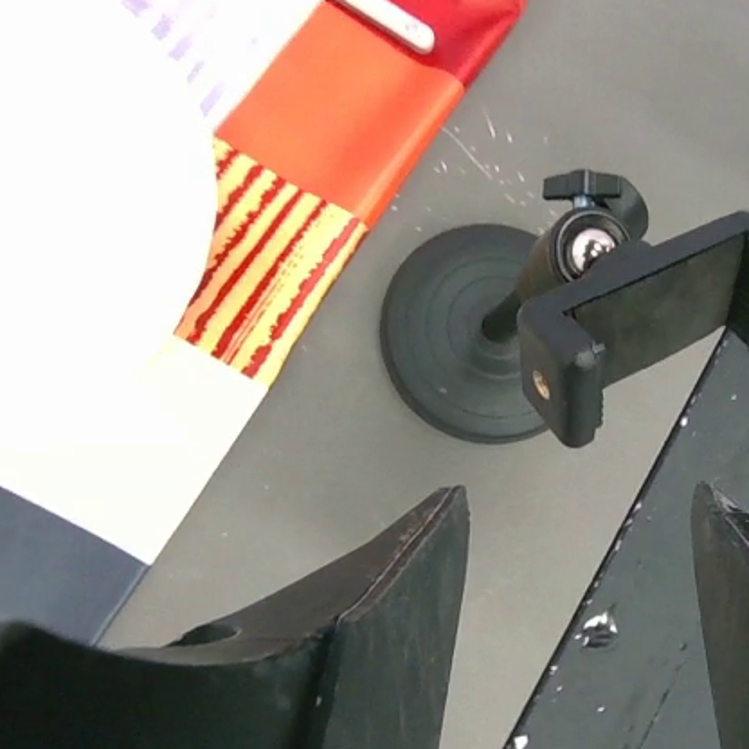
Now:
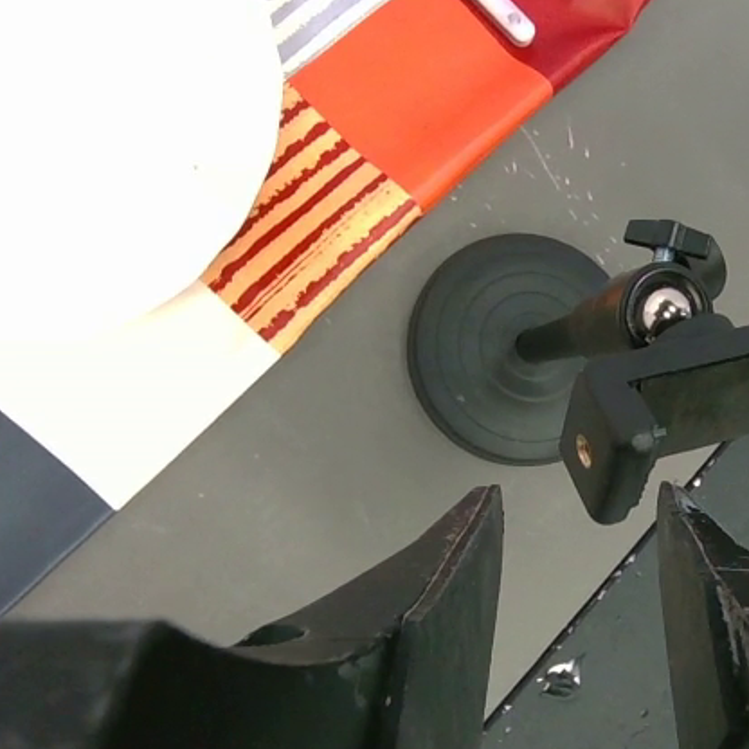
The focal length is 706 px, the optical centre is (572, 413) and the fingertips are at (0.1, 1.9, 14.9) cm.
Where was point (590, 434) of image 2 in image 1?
[541, 367]
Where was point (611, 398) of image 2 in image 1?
[550, 329]
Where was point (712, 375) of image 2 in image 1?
[637, 291]
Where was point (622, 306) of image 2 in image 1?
[551, 255]
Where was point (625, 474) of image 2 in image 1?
[580, 393]
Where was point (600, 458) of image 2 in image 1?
[554, 384]
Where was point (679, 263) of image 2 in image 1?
[598, 206]
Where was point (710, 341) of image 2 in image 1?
[631, 262]
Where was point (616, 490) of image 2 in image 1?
[577, 411]
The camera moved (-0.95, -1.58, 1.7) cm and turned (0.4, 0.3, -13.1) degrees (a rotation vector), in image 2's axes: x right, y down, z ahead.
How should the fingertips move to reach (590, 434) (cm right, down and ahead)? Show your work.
Same point in image 1: (541, 367)
Lens distortion: small
Without the rotation = (541, 367) rotated by (-0.4, -0.3, 13.1) degrees = (548, 366)
Disparity in y = 366 - 434 = -68 px
Pixels from centre = 366 - 413 = -47 px
Depth = (focal length * move down - pixels from centre * move ahead) / disparity = (706 * (-1.58) - (-47) * 1.7) / (-68) = (-1115.48 - (-79.9)) / (-68) = -1035.58 / (-68) = 15.2 cm
Right of the camera = (x - centre x) * depth / focal length = (590 - 572) * 15.2 / 706 = 0.4 cm
Down from the camera = (y - centre y) * depth / focal length = (434 - 413) * 15.2 / 706 = 0.5 cm
From the fingertips = (right, down, depth) - fingertips = (0.4, 0.5, 15.2) - (0.1, 1.9, 14.9) = (0.3, -1.4, 0.3) cm
Would closing now pinch that exact spot? maybe
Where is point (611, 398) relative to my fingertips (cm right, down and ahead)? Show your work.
Same point in image 1: (550, 329)
Lens distortion: small
Without the rotation = (550, 329) rotated by (-0.4, -0.3, 13.1) degrees = (565, 331)
Disparity in y = 331 - 398 = -67 px
Pixels from centre = 331 - 413 = -82 px
Depth = (focal length * move down - pixels from centre * move ahead) / disparity = (706 * (-1.58) - (-82) * 1.7) / (-67) = (-1115.48 - (-139.4)) / (-67) = -976.08 / (-67) = 14.6 cm
Right of the camera = (x - centre x) * depth / focal length = (611 - 572) * 14.6 / 706 = 0.8 cm
Down from the camera = (y - centre y) * depth / focal length = (398 - 413) * 14.6 / 706 = -0.3 cm
From the fingertips = (right, down, depth) - fingertips = (0.8, -0.3, 14.6) - (0.1, 1.9, 14.9) = (0.7, -2.2, -0.3) cm
Would closing now pinch that exact spot? maybe
